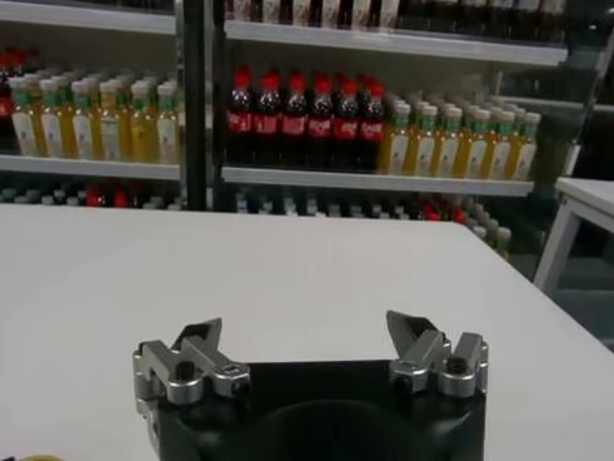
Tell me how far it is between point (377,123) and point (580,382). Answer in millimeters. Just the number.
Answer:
848
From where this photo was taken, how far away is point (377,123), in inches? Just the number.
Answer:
43
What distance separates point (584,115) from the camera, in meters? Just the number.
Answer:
1.03
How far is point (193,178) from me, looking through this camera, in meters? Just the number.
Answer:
1.01
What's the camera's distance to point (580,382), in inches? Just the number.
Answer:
14
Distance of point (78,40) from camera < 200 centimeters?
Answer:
Yep.
